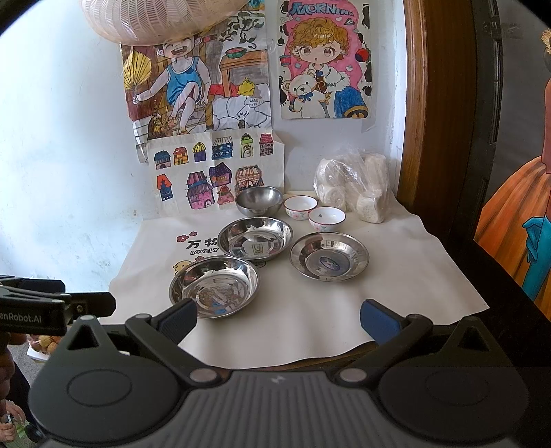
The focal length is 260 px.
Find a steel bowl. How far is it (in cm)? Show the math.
Pixel: (258, 201)
Edges: (236, 204), (283, 197)
Apparent size = √((283 - 236)² + (204 - 197)²) = 48 px
True size ≈ 12.5 cm
Depth = focal length · true size / apparent size = 260 · 12.5 / 48 = 67.7 cm
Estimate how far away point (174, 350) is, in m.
0.064
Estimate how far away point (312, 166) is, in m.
0.712
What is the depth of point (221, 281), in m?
0.477
